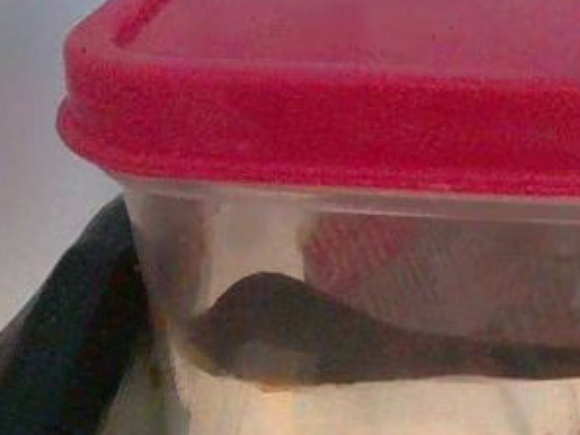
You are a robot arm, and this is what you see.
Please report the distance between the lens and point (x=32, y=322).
7.0 cm.
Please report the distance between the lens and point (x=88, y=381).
6.7 cm.
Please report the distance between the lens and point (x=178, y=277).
7.0 cm.
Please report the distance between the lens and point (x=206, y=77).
5.7 cm.
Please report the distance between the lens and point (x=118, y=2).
7.4 cm.
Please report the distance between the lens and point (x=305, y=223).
6.2 cm.
